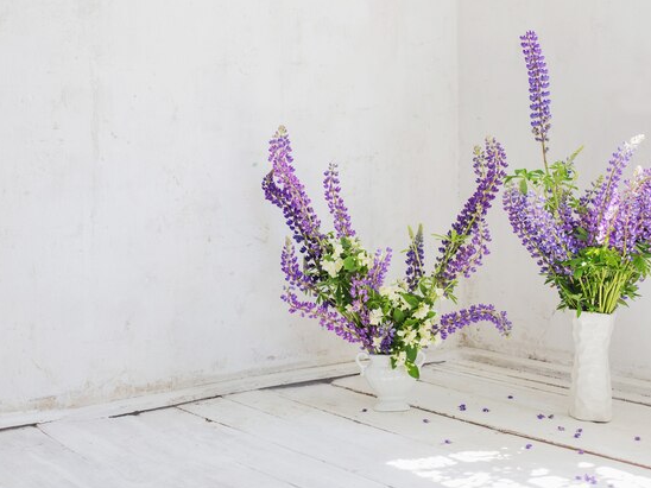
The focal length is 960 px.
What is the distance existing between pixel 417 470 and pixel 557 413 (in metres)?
0.70

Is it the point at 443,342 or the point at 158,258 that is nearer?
the point at 158,258

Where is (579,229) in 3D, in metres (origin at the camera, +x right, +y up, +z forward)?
(0.70, 0.04, 2.67)

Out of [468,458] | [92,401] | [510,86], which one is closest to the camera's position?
[468,458]

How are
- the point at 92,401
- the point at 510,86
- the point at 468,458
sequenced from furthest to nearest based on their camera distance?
1. the point at 510,86
2. the point at 92,401
3. the point at 468,458

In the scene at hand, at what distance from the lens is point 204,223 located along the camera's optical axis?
3021mm

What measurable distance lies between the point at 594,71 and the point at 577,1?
0.82 feet

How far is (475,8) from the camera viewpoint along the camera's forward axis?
3584mm

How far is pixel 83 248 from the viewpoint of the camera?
2.77 meters

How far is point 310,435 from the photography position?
259cm

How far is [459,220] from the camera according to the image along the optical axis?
2.85 m

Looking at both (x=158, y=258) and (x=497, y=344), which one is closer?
(x=158, y=258)

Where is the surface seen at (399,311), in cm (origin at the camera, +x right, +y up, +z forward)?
(21, -19, 273)

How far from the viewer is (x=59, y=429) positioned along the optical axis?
105 inches

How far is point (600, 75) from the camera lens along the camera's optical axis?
317 centimetres

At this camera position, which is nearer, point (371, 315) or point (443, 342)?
point (371, 315)

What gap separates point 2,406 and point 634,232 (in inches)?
70.6

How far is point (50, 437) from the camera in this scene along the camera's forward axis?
258cm

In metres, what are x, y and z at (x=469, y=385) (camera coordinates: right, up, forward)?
(0.48, -0.47, 3.19)

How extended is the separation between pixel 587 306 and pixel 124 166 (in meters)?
1.40

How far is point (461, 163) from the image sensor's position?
368 cm

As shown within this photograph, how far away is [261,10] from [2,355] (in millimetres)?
1361

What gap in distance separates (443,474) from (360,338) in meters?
0.62
